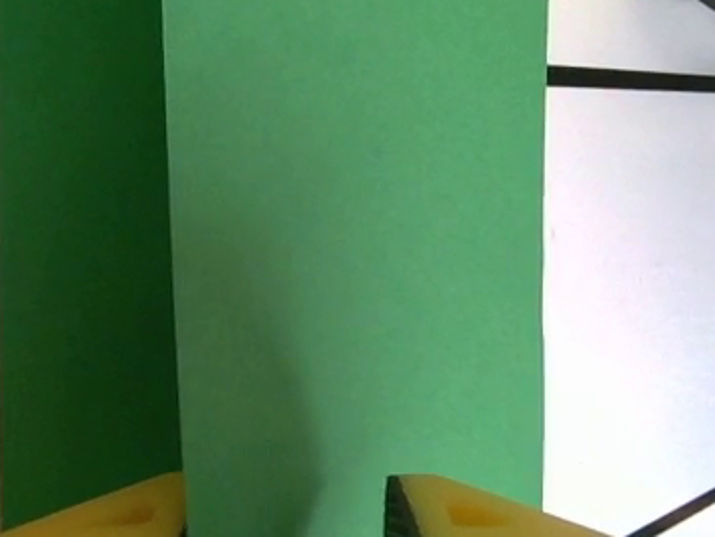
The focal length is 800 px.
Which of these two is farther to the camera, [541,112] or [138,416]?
[541,112]

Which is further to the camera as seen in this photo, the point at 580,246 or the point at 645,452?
the point at 645,452

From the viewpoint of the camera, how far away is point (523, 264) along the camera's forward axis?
152 mm

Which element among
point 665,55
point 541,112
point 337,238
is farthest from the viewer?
point 665,55

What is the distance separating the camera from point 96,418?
0.102 m

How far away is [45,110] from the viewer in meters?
0.092

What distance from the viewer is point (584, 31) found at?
157 mm

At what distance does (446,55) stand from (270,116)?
3.9cm

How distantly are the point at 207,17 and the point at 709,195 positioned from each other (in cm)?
14.0

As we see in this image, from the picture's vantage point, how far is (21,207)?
9.1cm

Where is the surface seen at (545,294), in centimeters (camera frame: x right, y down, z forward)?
(3.5, 0.5, 15.6)

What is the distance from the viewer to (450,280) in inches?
5.43

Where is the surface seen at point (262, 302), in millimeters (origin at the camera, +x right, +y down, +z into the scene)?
(-13, 5, 109)

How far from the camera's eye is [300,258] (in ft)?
0.371

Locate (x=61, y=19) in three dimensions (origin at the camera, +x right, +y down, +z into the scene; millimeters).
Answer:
(-36, -30, 92)

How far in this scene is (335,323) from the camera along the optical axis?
4.69 inches

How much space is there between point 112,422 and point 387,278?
0.154 ft

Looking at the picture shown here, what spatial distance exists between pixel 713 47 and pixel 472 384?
0.346 ft

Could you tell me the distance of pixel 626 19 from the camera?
167 millimetres

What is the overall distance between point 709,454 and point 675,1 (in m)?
0.108

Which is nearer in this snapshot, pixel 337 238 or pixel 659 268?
pixel 337 238

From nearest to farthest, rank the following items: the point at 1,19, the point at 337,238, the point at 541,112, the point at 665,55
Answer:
1. the point at 1,19
2. the point at 337,238
3. the point at 541,112
4. the point at 665,55

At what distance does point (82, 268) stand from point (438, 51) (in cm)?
6.8
